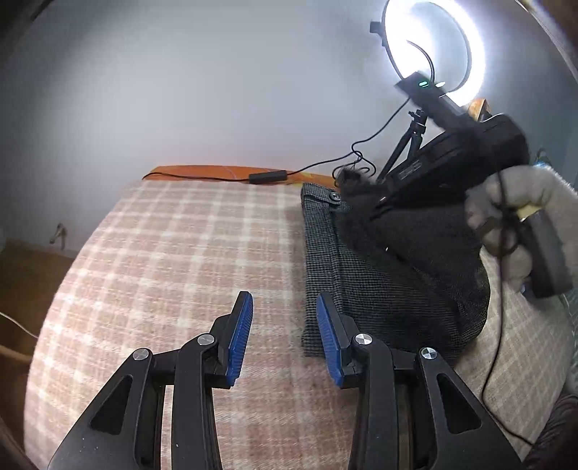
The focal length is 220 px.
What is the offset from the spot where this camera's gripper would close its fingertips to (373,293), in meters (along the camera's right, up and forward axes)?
(0.081, -0.015, 0.057)

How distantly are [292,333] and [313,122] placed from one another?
14.50 inches

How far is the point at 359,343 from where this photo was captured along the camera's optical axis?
0.074m

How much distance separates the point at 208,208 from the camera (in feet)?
0.992

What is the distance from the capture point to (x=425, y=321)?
16.5 centimetres

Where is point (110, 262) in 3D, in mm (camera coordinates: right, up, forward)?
(-202, -27, 197)

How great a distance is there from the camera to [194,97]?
12.80 inches

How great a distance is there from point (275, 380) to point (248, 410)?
3.3cm

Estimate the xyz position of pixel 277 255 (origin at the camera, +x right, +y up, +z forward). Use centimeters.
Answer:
(-0.8, -1.8, 25.0)

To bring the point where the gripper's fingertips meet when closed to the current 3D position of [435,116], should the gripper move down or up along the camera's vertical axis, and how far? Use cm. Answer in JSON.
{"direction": "up", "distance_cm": 12.2}

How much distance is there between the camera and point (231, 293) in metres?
0.203

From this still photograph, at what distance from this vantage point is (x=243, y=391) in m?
0.135

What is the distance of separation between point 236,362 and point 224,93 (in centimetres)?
41.3

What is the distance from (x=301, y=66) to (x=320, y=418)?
1.562 feet

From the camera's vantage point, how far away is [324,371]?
15.7cm

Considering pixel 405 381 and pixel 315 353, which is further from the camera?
pixel 315 353

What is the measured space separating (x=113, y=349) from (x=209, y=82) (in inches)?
16.46

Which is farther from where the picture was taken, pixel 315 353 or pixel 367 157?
pixel 367 157

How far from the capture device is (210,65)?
0.944 feet

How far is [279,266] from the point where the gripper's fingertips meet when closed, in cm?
10.8

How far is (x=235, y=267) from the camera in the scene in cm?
22.7

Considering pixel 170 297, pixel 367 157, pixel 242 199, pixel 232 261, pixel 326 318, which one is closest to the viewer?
pixel 326 318

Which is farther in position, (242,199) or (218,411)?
(242,199)

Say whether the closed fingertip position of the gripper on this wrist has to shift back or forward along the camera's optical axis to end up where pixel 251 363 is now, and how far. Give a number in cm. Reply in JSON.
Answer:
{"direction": "forward", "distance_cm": 2.3}

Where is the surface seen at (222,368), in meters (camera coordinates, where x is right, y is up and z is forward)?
(-0.022, -0.046, 0.067)

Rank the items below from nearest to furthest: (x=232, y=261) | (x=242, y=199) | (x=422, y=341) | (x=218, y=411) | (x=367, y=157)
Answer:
(x=218, y=411) → (x=422, y=341) → (x=232, y=261) → (x=242, y=199) → (x=367, y=157)

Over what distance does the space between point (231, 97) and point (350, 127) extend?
237 millimetres
